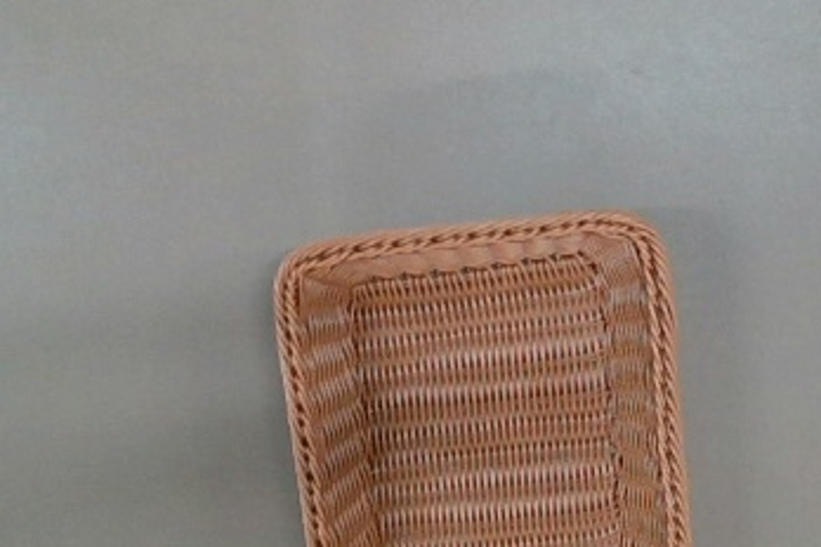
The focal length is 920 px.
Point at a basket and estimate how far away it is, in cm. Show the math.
Pixel: (482, 397)
Endpoints: (302, 501), (682, 462)
Span in the image = sqrt((682 - 302)^2 + (501 - 462)^2) = 382 px
Real span ≈ 24.0 cm
Distance = focal length * real span / span in the image = 920 * 24.0 / 382 = 57.8 cm
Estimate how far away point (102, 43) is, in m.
0.612
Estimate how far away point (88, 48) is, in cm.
61.3
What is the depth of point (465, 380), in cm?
62.5
